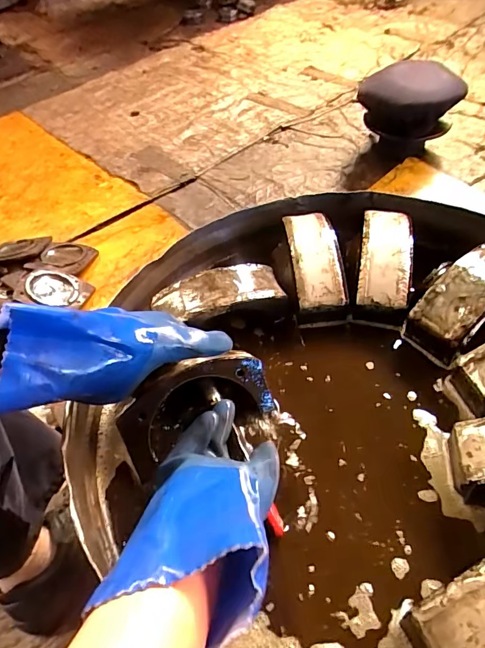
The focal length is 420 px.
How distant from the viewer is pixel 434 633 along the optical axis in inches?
11.73

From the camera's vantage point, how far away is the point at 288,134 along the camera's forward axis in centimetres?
190.8

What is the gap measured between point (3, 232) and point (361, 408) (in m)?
1.488

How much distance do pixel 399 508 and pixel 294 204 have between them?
418 mm

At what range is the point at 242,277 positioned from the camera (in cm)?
52.5

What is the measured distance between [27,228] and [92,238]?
28.4 centimetres

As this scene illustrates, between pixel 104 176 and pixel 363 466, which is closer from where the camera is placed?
pixel 363 466

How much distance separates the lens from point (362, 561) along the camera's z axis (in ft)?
1.237

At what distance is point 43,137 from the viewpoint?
2.245m

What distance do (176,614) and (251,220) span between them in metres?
0.503

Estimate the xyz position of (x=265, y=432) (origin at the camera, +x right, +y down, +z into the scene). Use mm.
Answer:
(25, 117, 455)

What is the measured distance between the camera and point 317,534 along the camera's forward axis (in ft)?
1.286

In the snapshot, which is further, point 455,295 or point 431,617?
point 455,295

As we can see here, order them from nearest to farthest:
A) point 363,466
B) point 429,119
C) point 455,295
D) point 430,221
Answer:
point 363,466 < point 455,295 < point 430,221 < point 429,119

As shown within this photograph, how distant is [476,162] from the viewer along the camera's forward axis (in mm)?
1498

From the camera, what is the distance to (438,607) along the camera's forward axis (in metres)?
0.303

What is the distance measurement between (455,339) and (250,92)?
8.343 feet

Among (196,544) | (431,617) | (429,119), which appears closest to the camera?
(196,544)

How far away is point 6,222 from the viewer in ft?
5.031

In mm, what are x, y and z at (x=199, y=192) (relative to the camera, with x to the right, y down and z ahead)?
(-157, -481, 1542)

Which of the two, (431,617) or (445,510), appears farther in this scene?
(445,510)

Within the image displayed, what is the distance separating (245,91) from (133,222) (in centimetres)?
164.8

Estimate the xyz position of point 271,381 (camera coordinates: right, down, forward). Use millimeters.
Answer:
(35, 69, 501)
